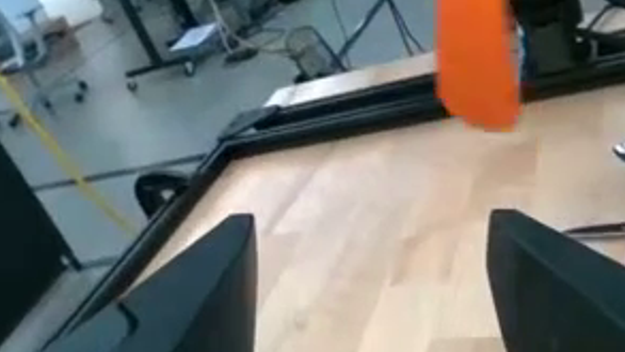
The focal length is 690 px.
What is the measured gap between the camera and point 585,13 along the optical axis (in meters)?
0.618

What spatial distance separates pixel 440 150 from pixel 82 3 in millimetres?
4275

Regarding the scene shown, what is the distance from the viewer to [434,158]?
0.593 meters

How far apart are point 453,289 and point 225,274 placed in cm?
37.9

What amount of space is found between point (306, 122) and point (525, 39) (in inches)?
9.67

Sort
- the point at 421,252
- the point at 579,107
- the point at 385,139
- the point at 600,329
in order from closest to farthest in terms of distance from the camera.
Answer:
1. the point at 600,329
2. the point at 421,252
3. the point at 579,107
4. the point at 385,139

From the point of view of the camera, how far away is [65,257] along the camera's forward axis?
2.621 m

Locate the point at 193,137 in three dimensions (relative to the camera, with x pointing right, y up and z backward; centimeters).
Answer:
(-57.9, 19.2, -334.0)

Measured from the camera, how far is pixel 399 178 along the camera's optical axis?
59.2cm

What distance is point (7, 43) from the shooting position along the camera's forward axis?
4.226 metres

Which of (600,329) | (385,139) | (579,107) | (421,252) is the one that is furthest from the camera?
(385,139)

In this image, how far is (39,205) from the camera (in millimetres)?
2533

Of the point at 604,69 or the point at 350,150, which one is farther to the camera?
the point at 350,150

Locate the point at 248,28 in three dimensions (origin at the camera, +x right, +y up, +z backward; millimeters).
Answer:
(-431, 994, -4577)

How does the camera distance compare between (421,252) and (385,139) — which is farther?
(385,139)

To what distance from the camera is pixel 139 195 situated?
0.747 metres

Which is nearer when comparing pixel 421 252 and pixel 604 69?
pixel 421 252

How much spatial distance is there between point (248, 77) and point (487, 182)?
3346 mm

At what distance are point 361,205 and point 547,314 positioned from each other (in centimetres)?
48.9

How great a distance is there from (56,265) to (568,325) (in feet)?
8.780

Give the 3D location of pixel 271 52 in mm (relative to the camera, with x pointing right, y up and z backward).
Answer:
(-238, 728, -3996)

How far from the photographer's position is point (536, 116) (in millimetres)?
584

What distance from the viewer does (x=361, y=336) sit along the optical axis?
44.3cm
